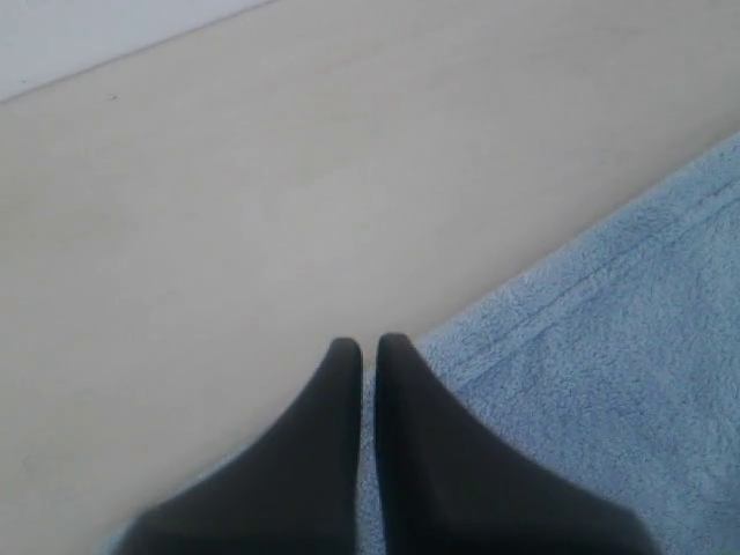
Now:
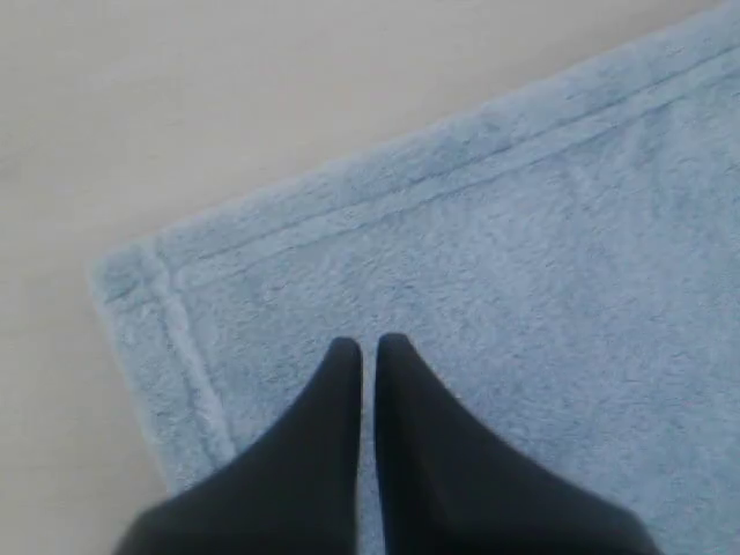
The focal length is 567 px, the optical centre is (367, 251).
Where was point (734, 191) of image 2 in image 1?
[607, 397]
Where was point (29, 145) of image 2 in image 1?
[43, 440]
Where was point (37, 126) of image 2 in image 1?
[49, 422]
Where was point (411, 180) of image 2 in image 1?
hidden
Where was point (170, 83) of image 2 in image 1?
[150, 368]
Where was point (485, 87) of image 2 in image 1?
hidden
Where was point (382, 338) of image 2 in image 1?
on the gripper
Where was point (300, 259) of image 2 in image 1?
hidden
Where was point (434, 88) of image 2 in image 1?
hidden
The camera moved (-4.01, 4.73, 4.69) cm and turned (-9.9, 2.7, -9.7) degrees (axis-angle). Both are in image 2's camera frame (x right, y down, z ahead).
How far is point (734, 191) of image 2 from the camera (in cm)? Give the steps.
Same point in image 1: (607, 397)
Lens distortion: small
With the camera's turn undone = (607, 397) rotated by (9.9, -2.7, 9.7) degrees = (550, 329)
Shift in x = 550 - 734 = -184 px
Pixels from centre = 550 - 367 = 183 px
Depth = (focal length · move right - pixels from centre · move ahead) / shift = (567 · (-4.01) - 183 · 4.69) / (-184) = (-2273.67 - 858.27) / (-184) = -3131.94 / (-184) = 17.0 cm
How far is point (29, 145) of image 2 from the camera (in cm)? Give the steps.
Same point in image 1: (43, 440)
Lens distortion: small
With the camera's turn undone = (43, 440) rotated by (9.9, -2.7, 9.7) degrees = (-1, 282)
Shift in y = 282 - 145 = 137 px
Pixels from centre = 282 - 251 = 31 px
Depth = (focal length · move down - pixels from centre · move ahead) / shift = (567 · 4.73 - 31 · 4.69) / 137 = (2681.91 - 145.39) / 137 = 2536.52 / 137 = 18.5 cm
